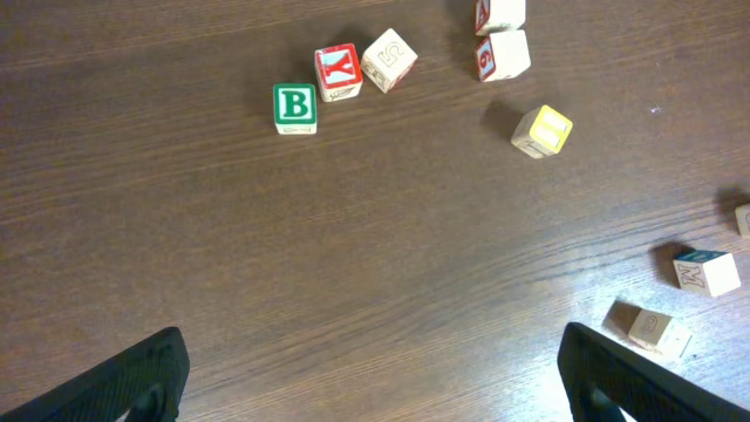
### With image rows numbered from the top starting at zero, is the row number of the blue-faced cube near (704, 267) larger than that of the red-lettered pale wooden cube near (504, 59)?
yes

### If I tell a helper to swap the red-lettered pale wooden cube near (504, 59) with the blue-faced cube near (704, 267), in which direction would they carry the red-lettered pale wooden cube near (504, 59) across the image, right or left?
right

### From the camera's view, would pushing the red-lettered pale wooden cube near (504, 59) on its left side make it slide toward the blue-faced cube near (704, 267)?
yes

